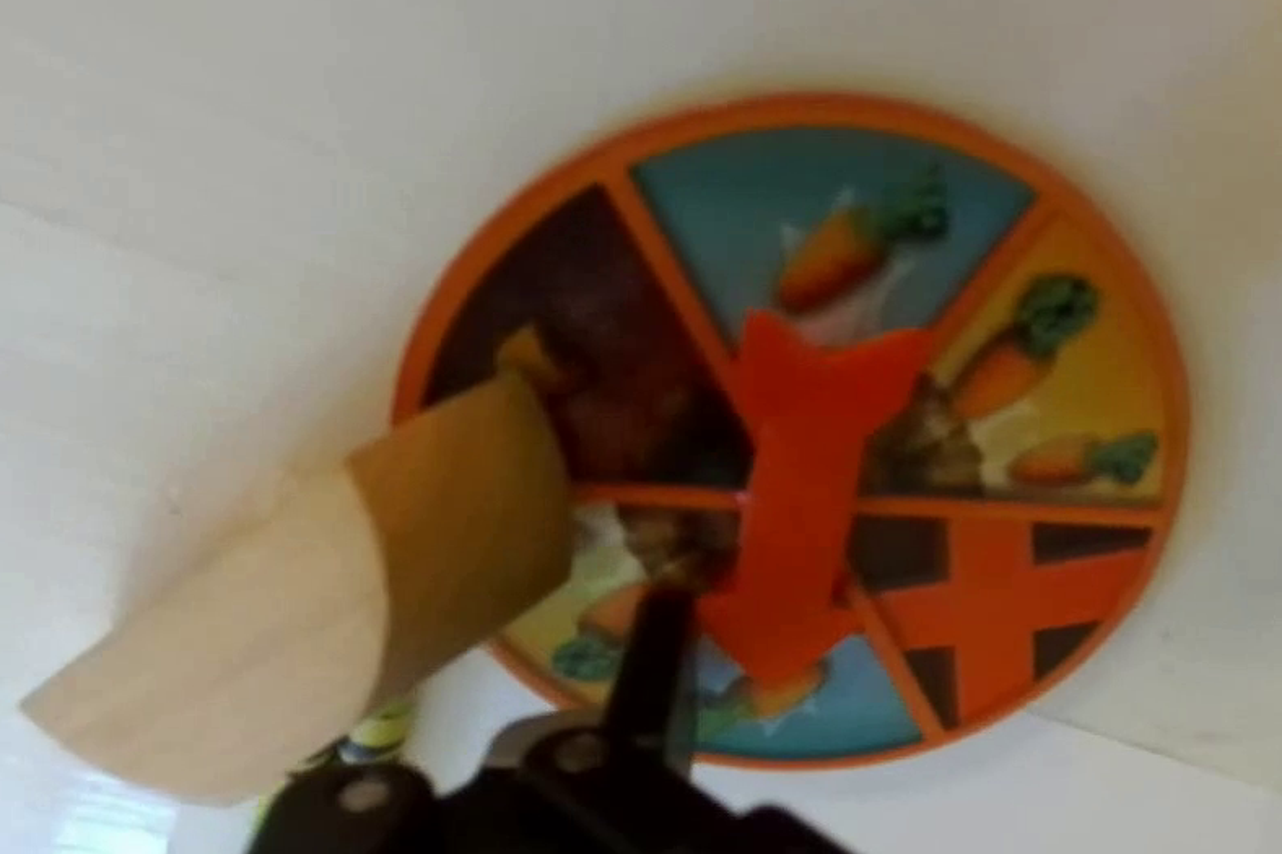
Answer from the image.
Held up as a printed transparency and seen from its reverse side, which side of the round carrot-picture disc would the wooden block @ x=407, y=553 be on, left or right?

Right.

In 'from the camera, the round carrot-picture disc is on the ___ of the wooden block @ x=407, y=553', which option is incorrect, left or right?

Left.

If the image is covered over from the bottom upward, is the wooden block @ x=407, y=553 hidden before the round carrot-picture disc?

Yes.

